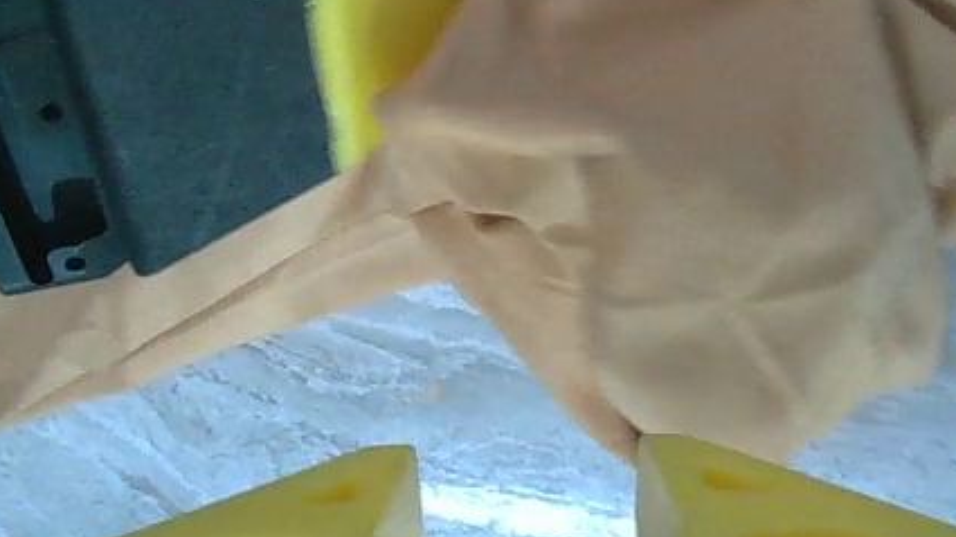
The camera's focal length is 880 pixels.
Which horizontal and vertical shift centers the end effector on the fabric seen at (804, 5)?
Right by 0.042m; up by 0.035m.

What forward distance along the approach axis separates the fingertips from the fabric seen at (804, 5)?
About 0.060m.

